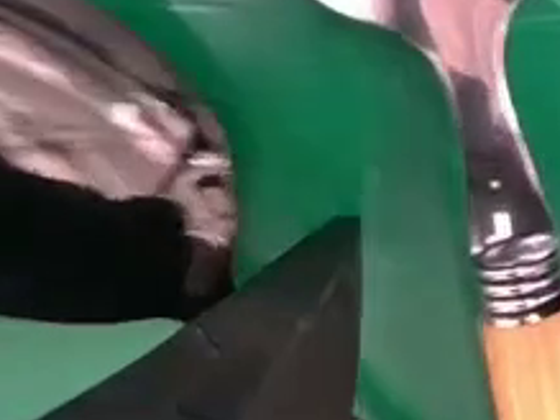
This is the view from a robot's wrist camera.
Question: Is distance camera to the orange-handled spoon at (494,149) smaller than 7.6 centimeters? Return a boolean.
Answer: False

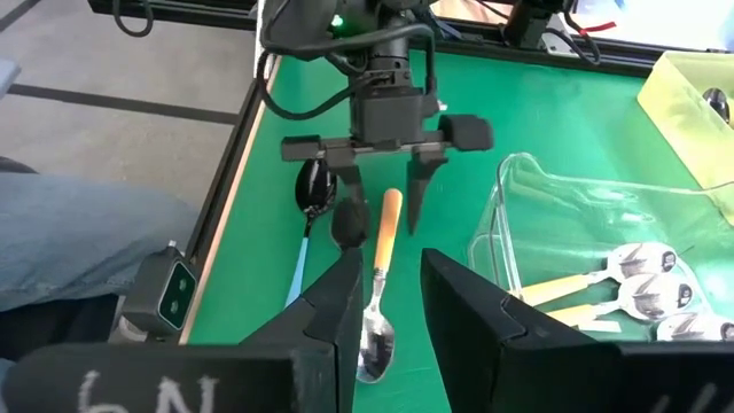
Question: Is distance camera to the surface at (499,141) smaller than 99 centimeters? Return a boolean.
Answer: True

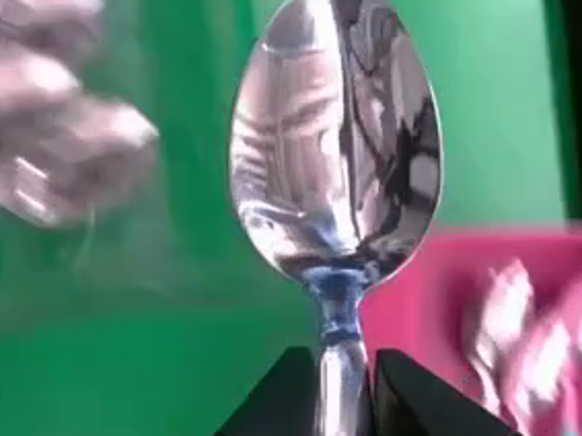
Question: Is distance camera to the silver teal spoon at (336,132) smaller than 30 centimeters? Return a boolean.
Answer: True

